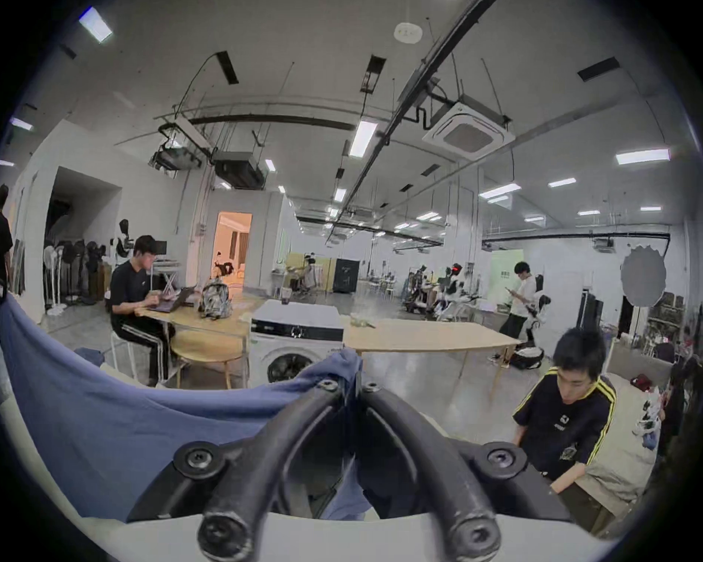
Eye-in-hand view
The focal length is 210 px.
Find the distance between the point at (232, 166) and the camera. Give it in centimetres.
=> 411.3 cm
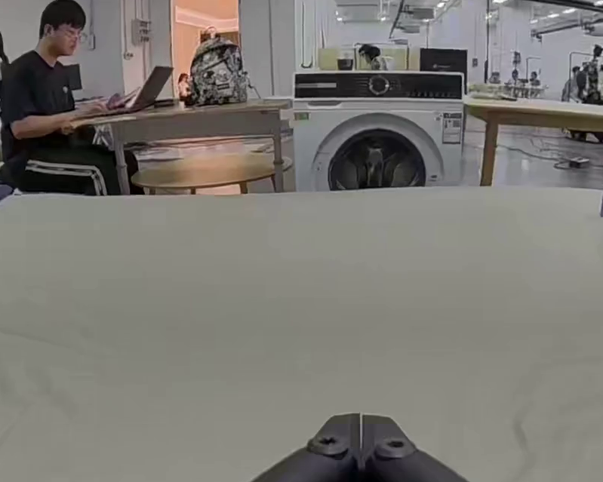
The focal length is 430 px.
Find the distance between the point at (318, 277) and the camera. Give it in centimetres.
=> 57.5 cm
